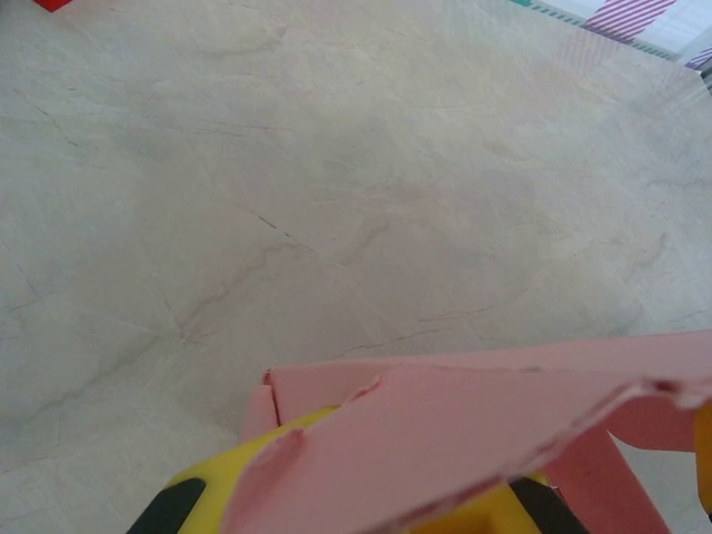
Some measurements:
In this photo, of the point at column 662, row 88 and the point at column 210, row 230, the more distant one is the point at column 662, row 88.
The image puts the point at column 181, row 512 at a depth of 5.6 centimetres.
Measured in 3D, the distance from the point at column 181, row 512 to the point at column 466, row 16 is 41.9 centimetres.
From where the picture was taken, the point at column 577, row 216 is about 32.9 centimetres away.
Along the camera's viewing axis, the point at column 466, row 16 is 37.1 centimetres out.
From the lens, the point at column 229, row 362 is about 18.5 centimetres away.
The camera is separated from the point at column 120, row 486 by 15.3 centimetres.
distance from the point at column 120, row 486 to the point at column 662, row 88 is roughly 62.3 centimetres
